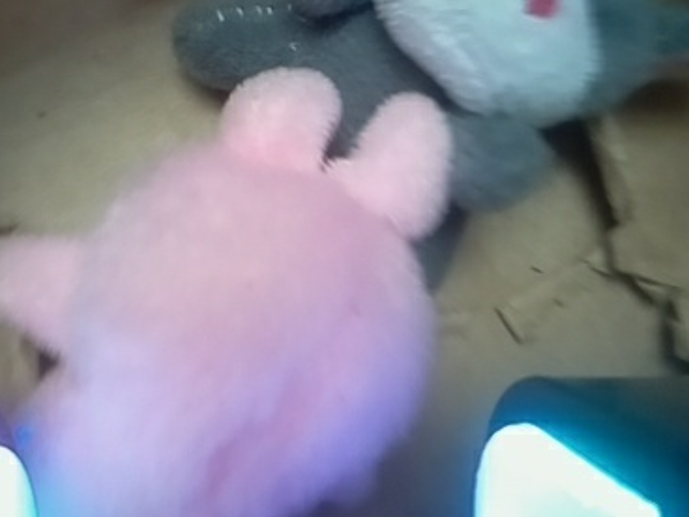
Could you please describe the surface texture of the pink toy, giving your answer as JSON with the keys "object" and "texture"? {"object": "pink toy", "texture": "soft and fuzzy"}
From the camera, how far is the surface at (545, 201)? approx. 4.8 in
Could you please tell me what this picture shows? A fuzzy pink plush toy lies next to a grey and white plush toy on a tan, cardboard-like surface, with brightly lit gripper tips at the bottom edge.
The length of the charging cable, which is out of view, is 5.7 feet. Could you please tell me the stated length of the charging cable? 5.7 feet
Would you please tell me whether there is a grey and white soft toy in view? Yes, there is.
